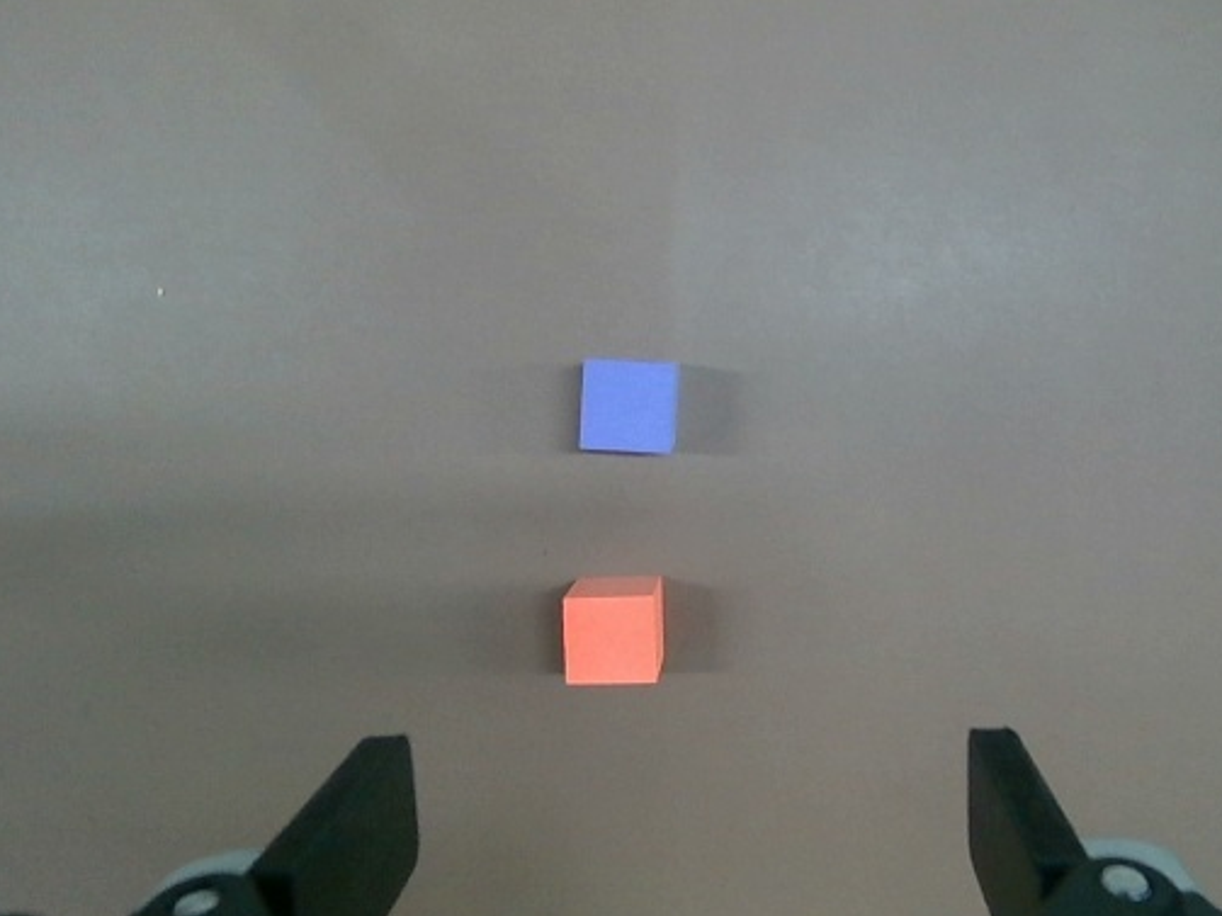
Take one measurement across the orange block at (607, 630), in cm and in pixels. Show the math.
True size ≈ 6.6 cm
Endpoints: (564, 630), (662, 630)
Size in pixels = 662 − 564 = 98 px
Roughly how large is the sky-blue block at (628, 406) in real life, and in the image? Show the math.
True size ≈ 6.3 cm
Endpoints: (581, 404), (675, 409)
Size in pixels = √((675 − 581)² + (409 − 404)²) = 94 px
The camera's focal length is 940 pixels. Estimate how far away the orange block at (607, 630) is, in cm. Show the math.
Depth = focal length × true size / size in pixels = 940 × 6.6 / 98 = 63.3 cm
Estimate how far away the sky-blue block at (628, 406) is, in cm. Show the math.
Depth = focal length × true size / size in pixels = 940 × 6.3 / 94 = 63.0 cm
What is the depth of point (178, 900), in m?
0.104
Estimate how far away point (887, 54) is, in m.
0.672
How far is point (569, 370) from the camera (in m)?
0.687
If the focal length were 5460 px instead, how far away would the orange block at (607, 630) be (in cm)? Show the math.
Depth = focal length × true size / size in pixels = 5460 × 6.6 / 98 = 367.7 cm
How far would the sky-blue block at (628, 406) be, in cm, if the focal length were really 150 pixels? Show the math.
Depth = focal length × true size / size in pixels = 150 × 6.3 / 94 = 10.1 cm
